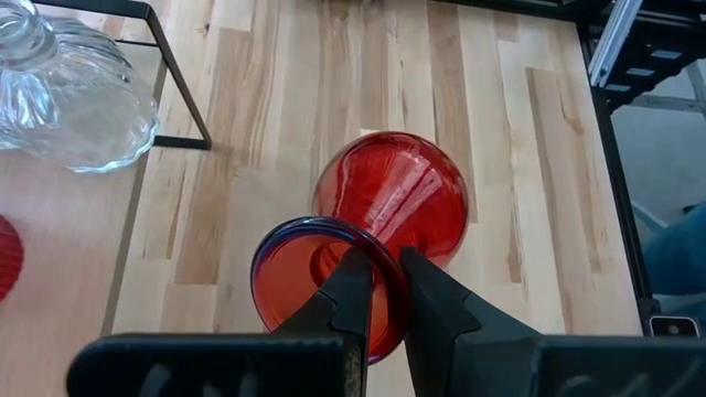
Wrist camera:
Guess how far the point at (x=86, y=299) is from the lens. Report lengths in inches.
About 7.1 in from the camera.
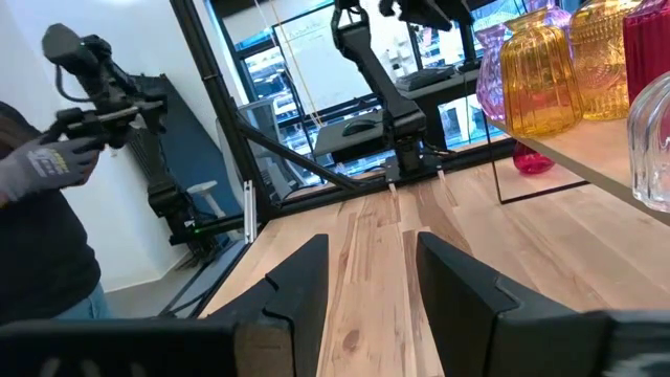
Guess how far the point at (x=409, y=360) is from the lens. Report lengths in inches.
About 12.4 in from the camera.
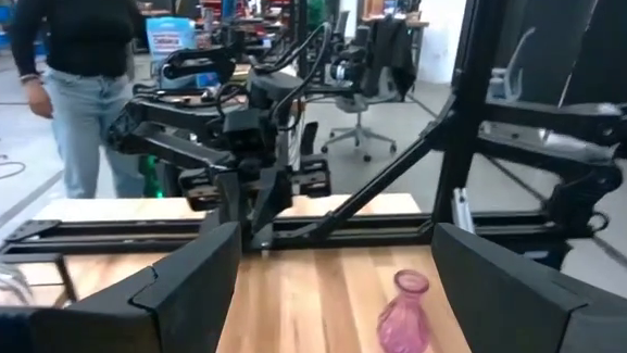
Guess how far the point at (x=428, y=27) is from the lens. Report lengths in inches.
About 200.0 in from the camera.
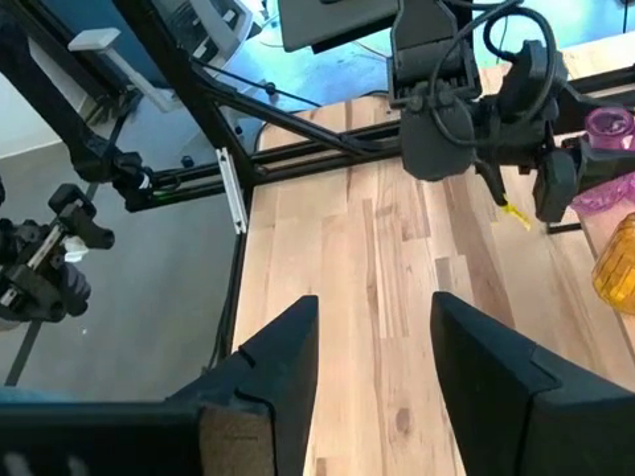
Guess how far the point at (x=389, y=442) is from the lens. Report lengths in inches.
About 20.2 in from the camera.
